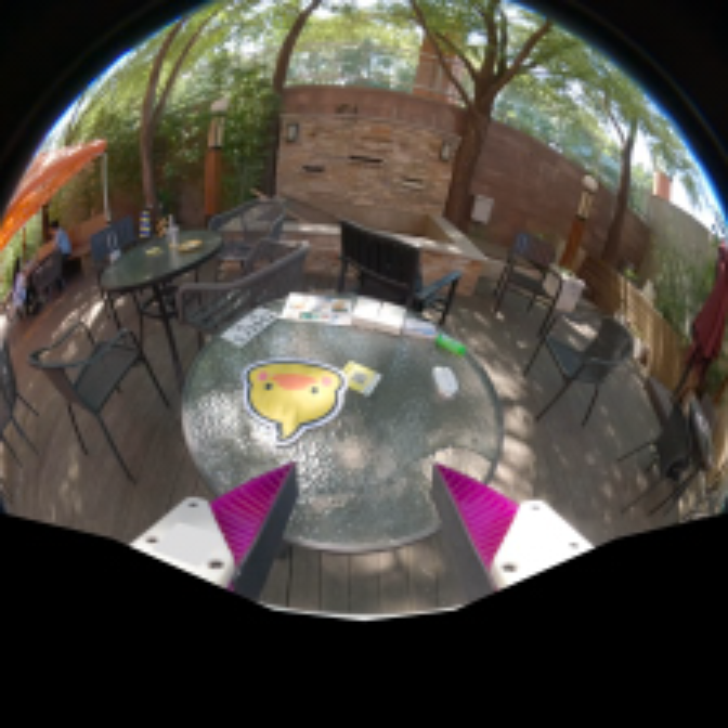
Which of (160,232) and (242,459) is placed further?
(160,232)

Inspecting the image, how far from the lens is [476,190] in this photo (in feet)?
12.307

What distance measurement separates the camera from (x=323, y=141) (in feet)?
10.202

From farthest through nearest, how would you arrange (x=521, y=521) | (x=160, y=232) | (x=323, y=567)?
(x=160, y=232) > (x=323, y=567) > (x=521, y=521)

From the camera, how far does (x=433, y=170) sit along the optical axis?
11.211ft

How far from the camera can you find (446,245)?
2628mm

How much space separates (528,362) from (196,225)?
15.254 feet

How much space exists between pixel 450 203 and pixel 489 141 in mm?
1421

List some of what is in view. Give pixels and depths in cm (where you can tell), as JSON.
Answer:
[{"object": "round glass table", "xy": [375, 456]}, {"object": "black chair", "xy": [385, 261], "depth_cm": 128.6}]

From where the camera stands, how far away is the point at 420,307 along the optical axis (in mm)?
1561

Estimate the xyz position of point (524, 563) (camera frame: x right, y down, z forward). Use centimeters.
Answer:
(5.0, 6.3, 6.0)

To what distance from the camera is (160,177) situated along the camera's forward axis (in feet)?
8.672

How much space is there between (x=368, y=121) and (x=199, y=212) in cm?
280.1

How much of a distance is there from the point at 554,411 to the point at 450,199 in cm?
345.3

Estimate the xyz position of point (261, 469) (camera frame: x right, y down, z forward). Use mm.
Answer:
(-186, 192, 465)

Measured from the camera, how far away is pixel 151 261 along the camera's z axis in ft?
3.524

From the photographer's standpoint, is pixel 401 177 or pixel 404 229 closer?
pixel 401 177

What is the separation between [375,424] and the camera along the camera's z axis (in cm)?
58.7
